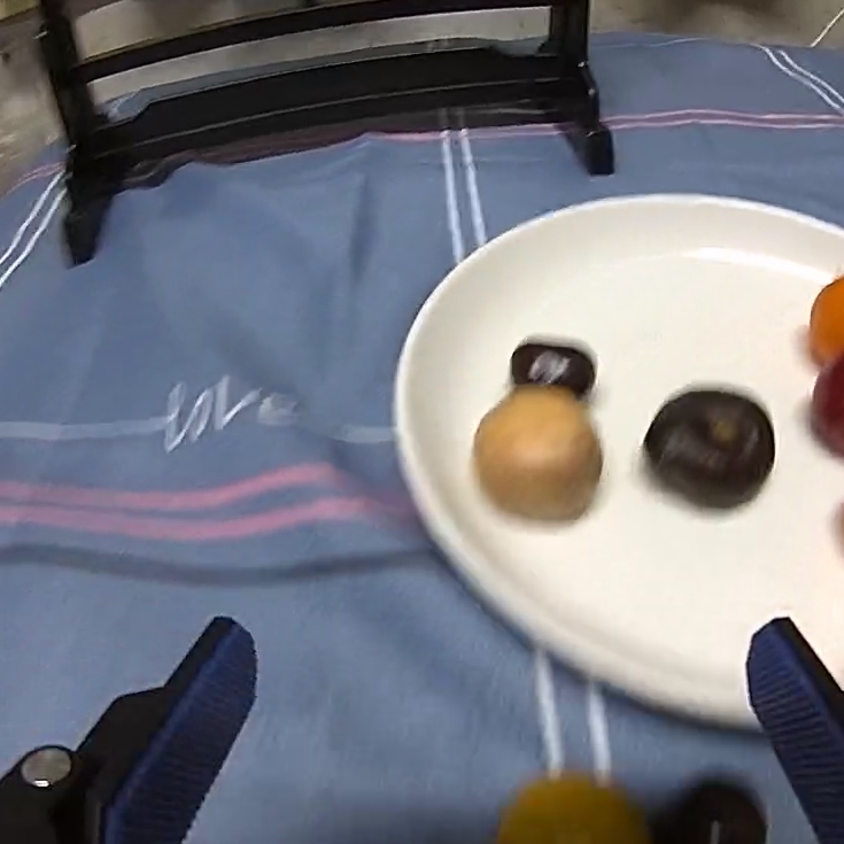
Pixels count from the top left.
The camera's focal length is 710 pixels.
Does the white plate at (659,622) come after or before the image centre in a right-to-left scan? before
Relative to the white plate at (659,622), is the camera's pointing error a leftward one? yes
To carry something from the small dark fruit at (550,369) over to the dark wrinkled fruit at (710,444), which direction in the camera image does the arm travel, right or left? right
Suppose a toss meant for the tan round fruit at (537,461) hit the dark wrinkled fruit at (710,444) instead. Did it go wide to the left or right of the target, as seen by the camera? right
